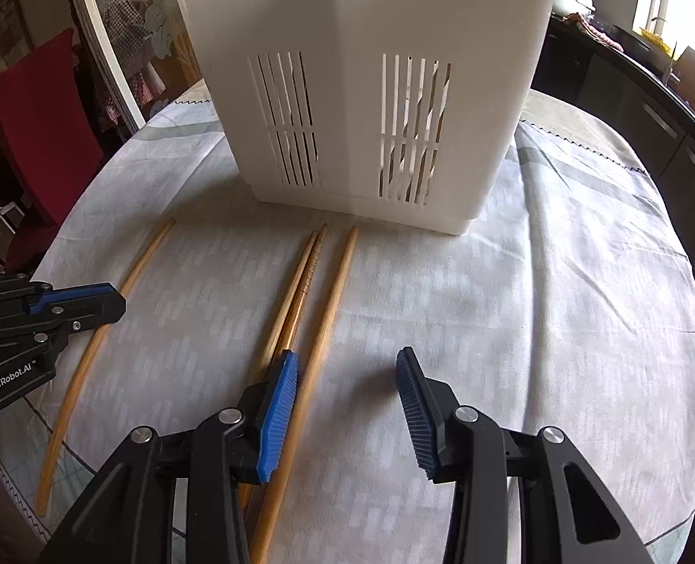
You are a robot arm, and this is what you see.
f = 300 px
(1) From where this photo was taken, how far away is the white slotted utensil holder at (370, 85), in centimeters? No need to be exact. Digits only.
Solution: 9
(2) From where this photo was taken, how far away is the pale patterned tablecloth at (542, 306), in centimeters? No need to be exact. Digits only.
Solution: 13
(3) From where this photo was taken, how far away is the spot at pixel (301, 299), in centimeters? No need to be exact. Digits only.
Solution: 14
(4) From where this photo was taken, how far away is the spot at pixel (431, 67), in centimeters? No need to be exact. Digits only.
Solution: 8
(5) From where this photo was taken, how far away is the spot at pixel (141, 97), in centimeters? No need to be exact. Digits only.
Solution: 75
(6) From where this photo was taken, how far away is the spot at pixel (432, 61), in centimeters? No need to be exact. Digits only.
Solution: 8
